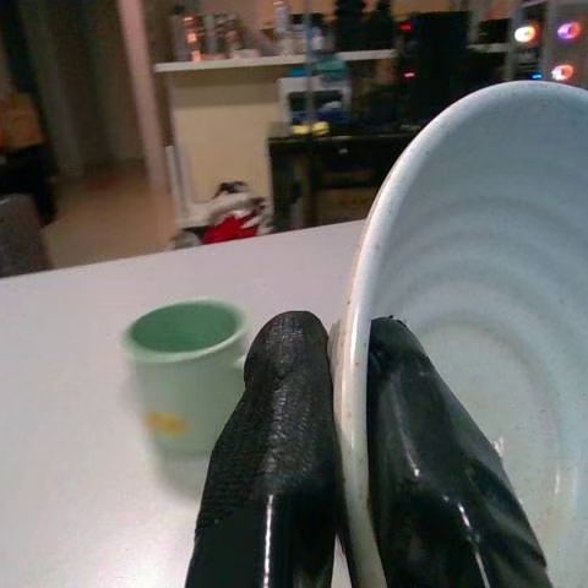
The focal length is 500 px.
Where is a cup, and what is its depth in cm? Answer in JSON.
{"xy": [185, 369], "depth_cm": 29.6}
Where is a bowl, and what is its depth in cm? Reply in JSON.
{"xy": [538, 344], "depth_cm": 14.5}
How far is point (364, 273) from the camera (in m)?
0.07
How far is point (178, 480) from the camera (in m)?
0.32
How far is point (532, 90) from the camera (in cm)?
10.3
